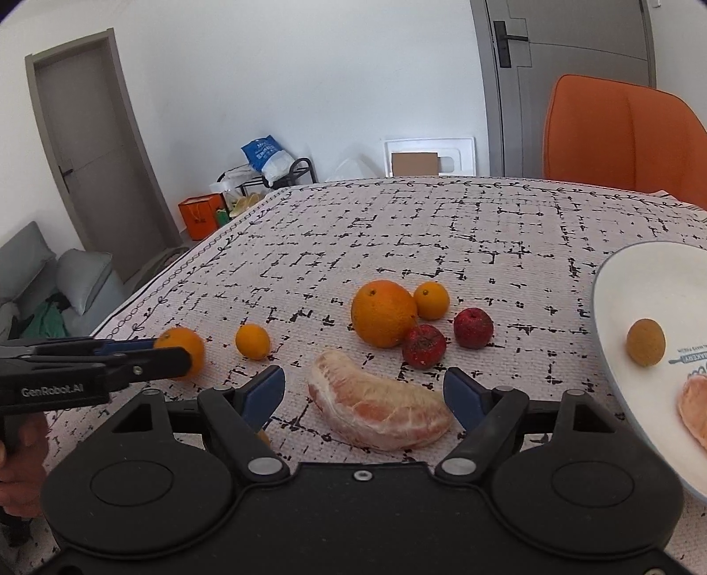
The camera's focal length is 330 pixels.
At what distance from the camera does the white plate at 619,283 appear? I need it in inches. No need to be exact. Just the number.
6

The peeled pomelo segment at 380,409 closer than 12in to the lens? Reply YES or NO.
YES

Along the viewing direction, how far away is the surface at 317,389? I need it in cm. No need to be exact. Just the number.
17

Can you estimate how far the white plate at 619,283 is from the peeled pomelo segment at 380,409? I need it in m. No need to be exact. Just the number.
0.16

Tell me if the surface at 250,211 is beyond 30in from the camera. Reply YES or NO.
NO

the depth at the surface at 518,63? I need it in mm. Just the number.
1094

